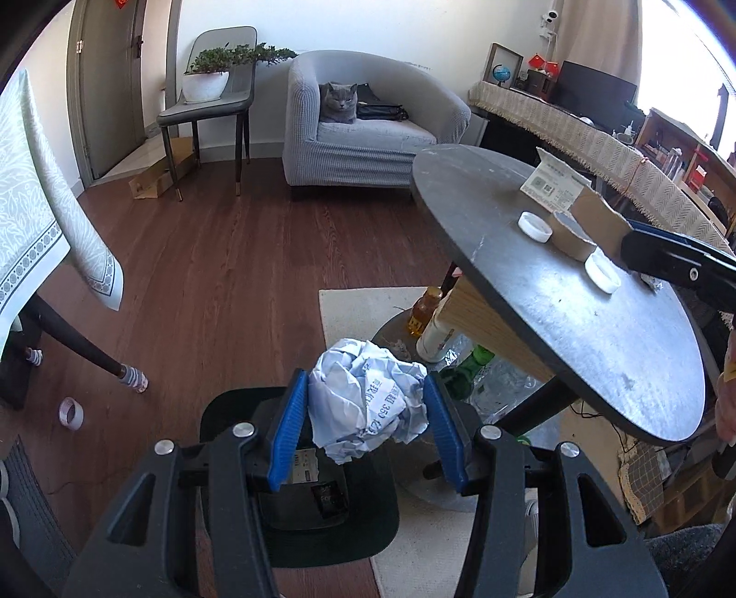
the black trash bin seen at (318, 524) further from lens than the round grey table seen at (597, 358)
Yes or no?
Yes.
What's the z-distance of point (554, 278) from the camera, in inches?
It's about 6.5 inches away.
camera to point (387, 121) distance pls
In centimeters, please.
Its depth is about 99.3 centimeters.
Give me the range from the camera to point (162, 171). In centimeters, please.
Its depth is about 114.2 centimeters.
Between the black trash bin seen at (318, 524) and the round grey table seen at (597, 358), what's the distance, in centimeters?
About 53.2 centimeters, straight-line.
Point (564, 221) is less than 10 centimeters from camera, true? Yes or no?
No.
